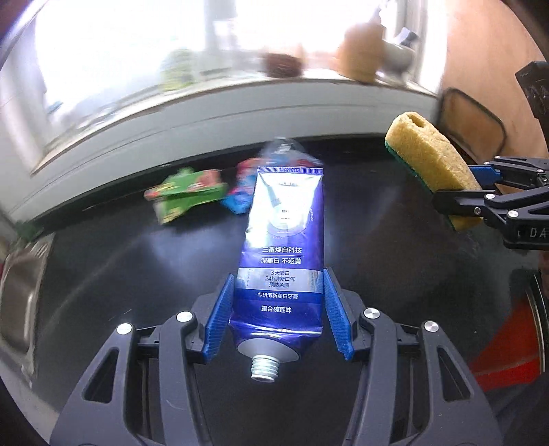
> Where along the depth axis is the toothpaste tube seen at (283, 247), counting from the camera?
11.9 cm.
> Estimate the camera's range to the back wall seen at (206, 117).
34.2 cm.
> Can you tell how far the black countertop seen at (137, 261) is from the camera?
29.5 cm.
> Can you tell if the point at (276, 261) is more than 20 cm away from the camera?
No.
